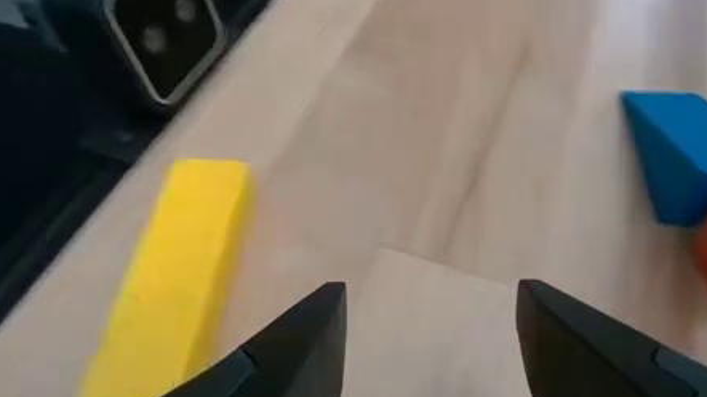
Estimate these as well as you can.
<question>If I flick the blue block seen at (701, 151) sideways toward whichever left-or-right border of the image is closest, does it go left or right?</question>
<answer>Right.</answer>
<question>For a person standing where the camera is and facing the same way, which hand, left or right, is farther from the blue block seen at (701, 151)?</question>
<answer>Left.</answer>
